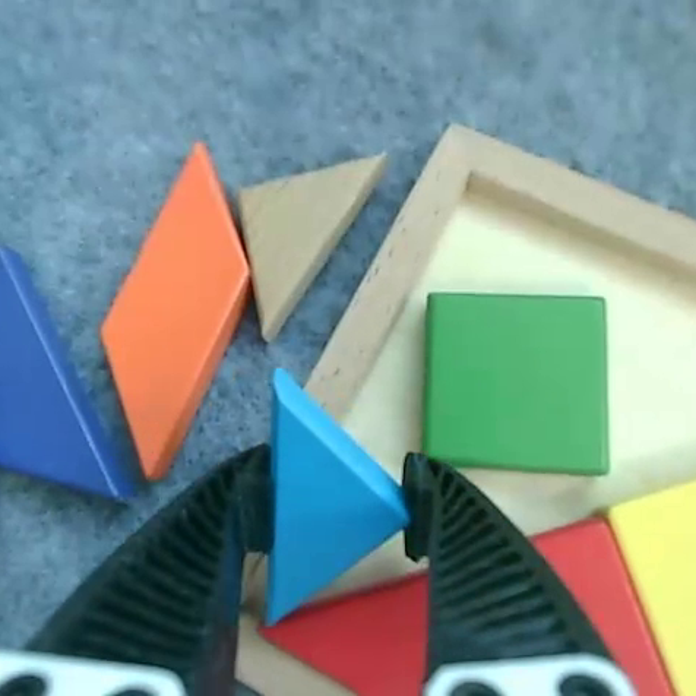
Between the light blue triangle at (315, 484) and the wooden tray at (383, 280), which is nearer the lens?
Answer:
the light blue triangle
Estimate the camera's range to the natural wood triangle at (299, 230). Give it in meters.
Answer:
0.143 meters
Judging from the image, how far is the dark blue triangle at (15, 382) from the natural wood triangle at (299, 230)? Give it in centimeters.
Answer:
6.9 centimeters
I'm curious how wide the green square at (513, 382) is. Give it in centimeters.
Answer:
3.5 centimeters
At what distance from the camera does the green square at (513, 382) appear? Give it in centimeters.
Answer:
13.1 centimeters
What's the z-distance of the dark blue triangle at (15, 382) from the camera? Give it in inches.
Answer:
5.6 inches
